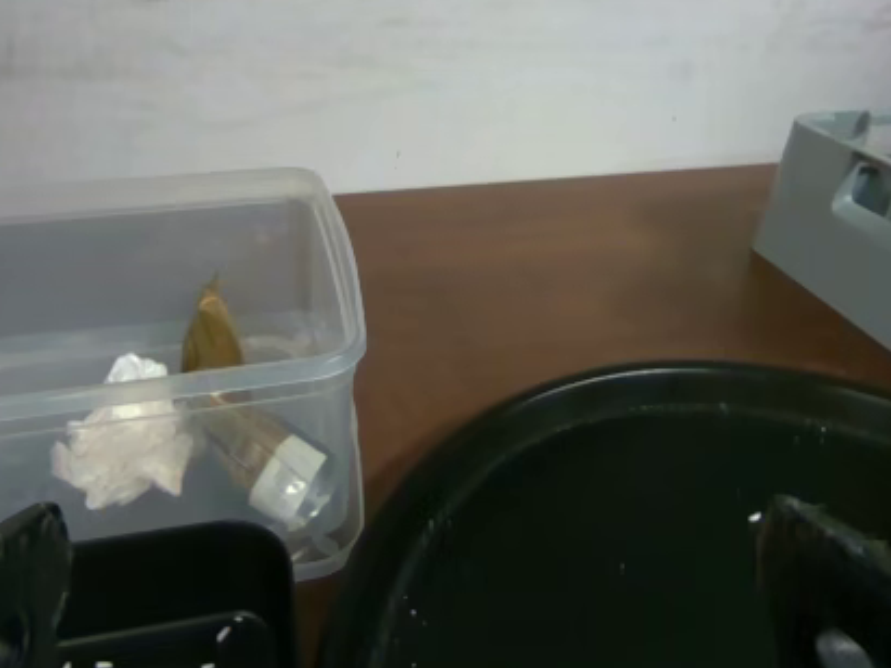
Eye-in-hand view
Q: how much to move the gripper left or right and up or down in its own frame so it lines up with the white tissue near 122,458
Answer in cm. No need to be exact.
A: It's 10 cm to the left and 8 cm down in the gripper's frame.
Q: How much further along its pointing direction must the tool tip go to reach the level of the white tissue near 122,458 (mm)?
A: 118 mm in the pointing direction.
